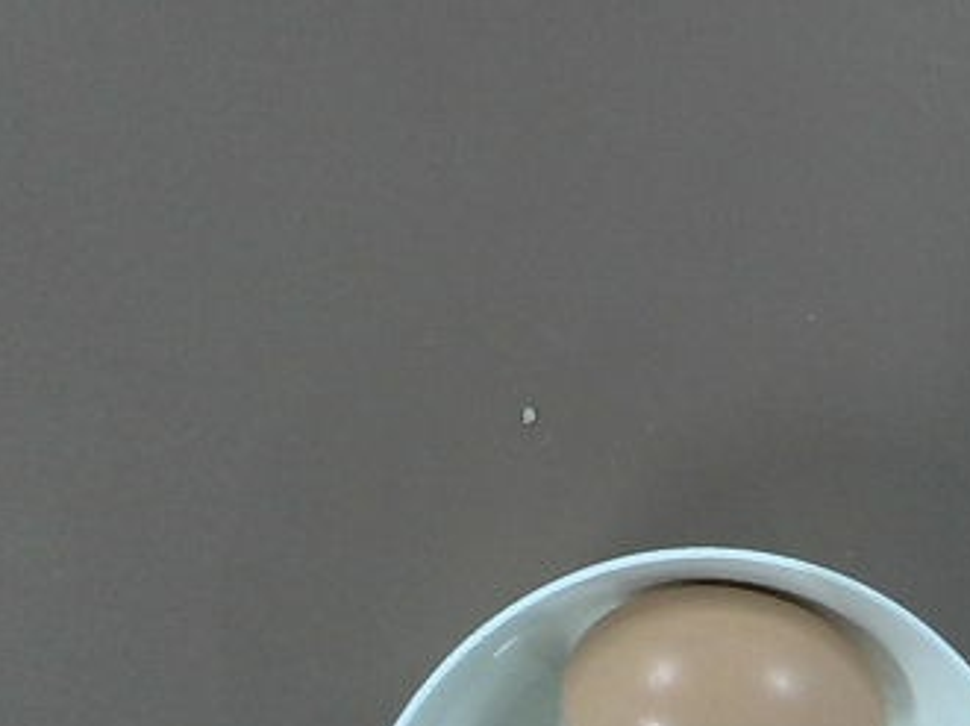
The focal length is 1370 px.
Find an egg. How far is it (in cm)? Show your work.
Location: (724, 703)
Edge pixels: (562, 703), (883, 703)
Size in pixels = 883 - 562 = 321 px
True size ~ 5.7 cm
Distance = focal length * true size / size in pixels = 1370 * 5.7 / 321 = 24.3 cm
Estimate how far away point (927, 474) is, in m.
0.28
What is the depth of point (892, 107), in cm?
29.2
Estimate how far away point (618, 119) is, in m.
0.29
